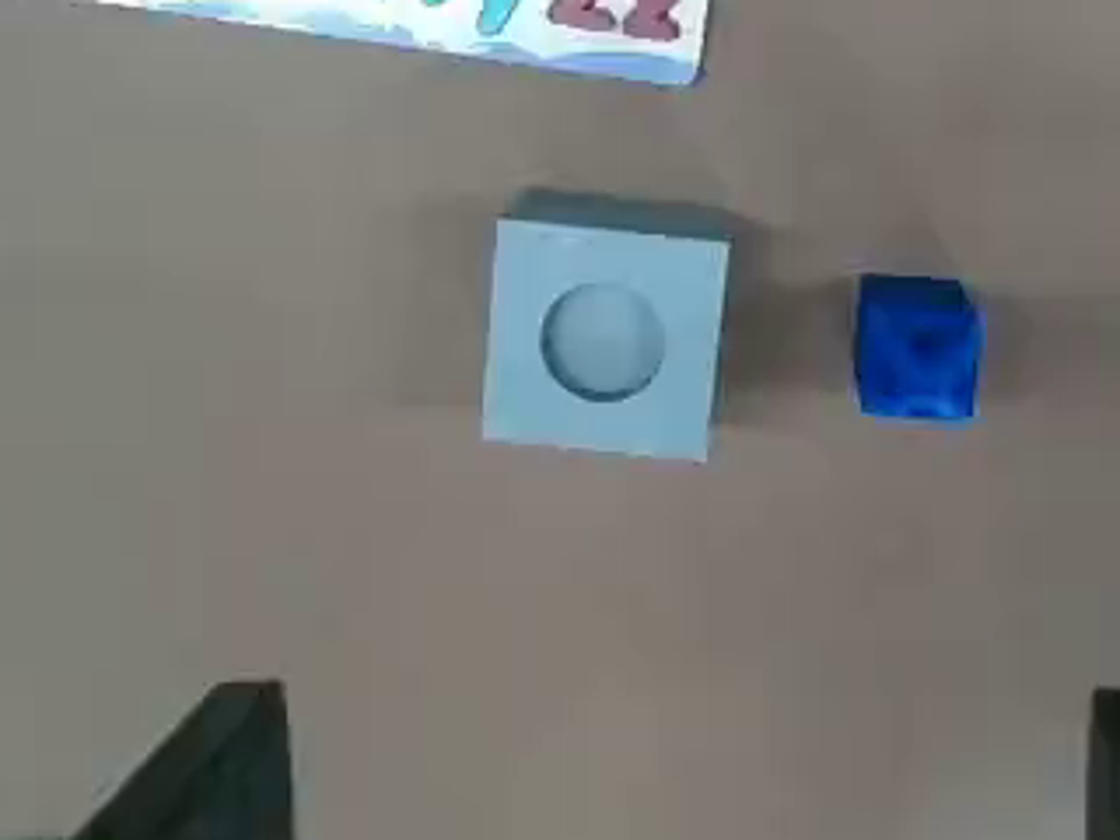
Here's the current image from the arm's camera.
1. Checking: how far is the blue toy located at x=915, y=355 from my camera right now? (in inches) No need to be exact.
21 in.
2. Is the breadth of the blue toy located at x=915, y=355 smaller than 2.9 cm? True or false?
False.
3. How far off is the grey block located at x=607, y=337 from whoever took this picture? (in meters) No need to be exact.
0.54 m.
